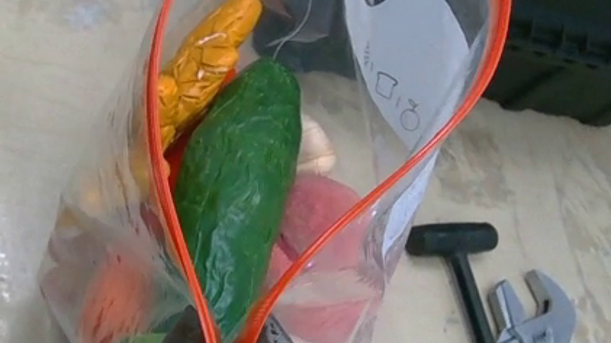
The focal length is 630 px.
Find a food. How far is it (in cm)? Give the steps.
Location: (198, 67)
Edge pixels: (179, 49), (222, 81)
Size in the image = sqrt((222 - 179)^2 + (81 - 49)^2) = 54 px
Physical size: about 2.0 cm
Distance from the camera = focal length * physical size / size in the image = 630 * 2.0 / 54 = 23.3 cm
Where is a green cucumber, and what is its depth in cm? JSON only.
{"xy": [241, 154], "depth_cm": 21.7}
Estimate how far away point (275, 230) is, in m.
0.210
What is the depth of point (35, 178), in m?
0.361
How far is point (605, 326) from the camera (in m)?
0.491
